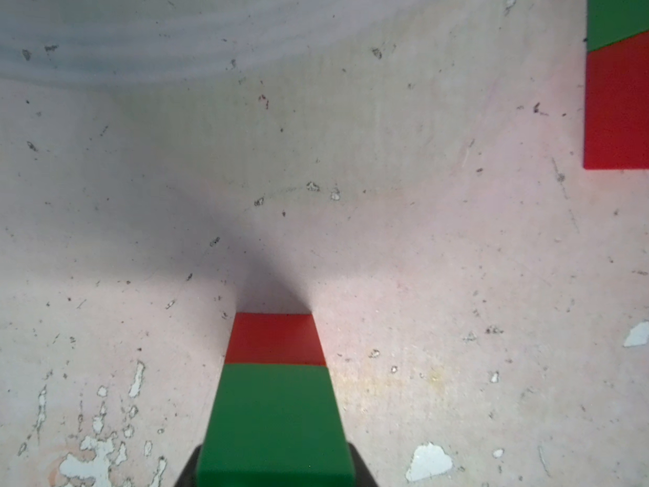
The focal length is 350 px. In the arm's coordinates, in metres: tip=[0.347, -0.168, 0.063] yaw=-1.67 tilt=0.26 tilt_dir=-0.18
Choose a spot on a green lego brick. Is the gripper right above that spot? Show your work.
Green lego brick: at (275, 428)
Where the gripper would land: (271, 349)
Gap right in the image ~ -0.001 m
Gap up in the image ~ 0.016 m (measured in the arm's xy plane; from this camera angle, the point appears below the landing spot)
Image right, in the arm's axes = (cos(yaw), sin(yaw)) = (cos(-1.67), sin(-1.67)) = (-0.099, -0.995)
Image up, in the arm's axes = (-sin(yaw), cos(yaw)) = (0.995, -0.099)
Move = gap right * image right + gap up * image up = -0.001 * (-0.099, -0.995) + 0.016 * (0.995, -0.099) = (0.016, -0.001) m
Target = tip + move = (0.347, -0.168) + (0.016, -0.001) = (0.363, -0.169) m
Length of the move = sqrt(0.016**2 + (-0.001)**2) = 0.016 m
Lined up (within 0.02 m)? 0.016 < 0.02, so yes
